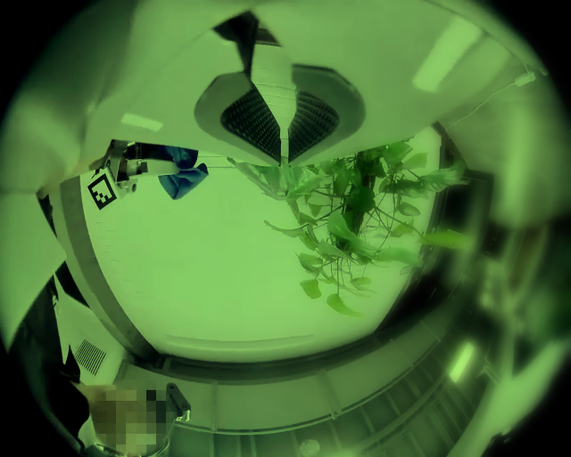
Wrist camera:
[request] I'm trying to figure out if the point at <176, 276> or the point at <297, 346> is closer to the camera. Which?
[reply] the point at <176, 276>
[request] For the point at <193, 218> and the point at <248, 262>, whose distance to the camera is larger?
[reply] the point at <248, 262>
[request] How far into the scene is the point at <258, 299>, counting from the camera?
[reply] 38.9 inches
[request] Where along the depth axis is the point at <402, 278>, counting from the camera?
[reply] 55.3 inches
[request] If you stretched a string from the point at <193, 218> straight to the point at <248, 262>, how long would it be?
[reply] 17.5 inches
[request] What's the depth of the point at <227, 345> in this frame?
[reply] 42.7 inches
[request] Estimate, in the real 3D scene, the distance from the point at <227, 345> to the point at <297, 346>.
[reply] 33.9 inches
